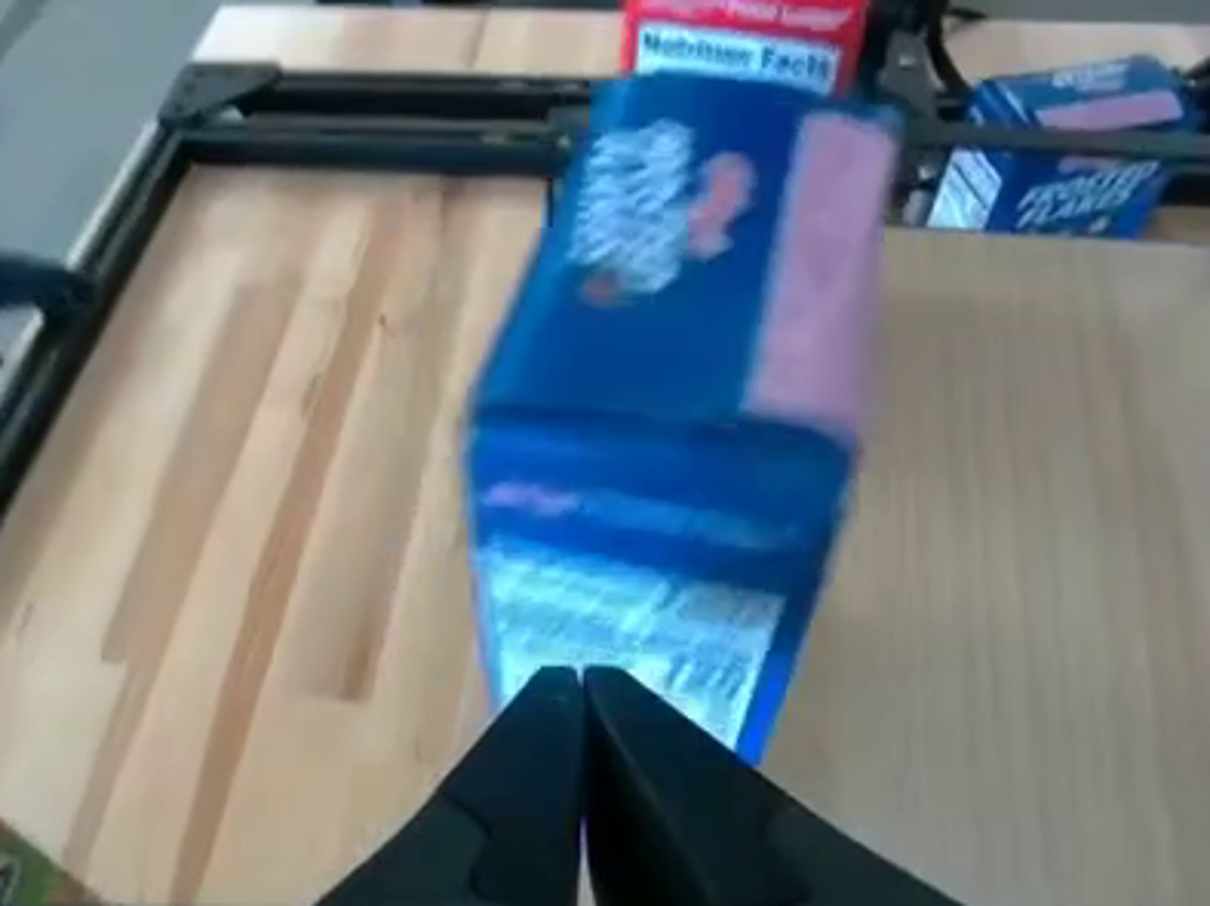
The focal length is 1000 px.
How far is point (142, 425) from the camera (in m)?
0.47
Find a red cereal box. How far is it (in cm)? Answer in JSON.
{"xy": [775, 32], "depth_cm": 17.7}
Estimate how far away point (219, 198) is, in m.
0.57
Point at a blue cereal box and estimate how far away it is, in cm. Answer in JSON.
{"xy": [664, 400], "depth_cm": 10.4}
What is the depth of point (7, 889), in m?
0.29
